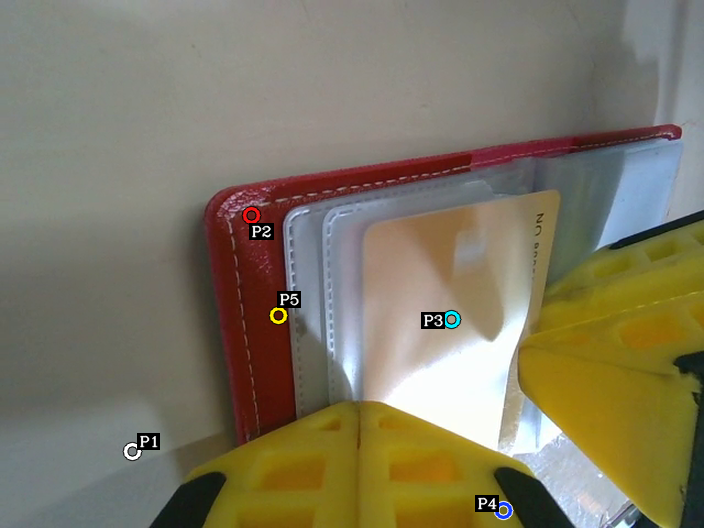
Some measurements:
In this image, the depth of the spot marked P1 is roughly 3.0 inches.
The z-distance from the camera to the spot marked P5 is 3.0 inches.
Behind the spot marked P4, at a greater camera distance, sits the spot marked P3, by 1.9 inches.
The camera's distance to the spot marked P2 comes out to 2.7 inches.
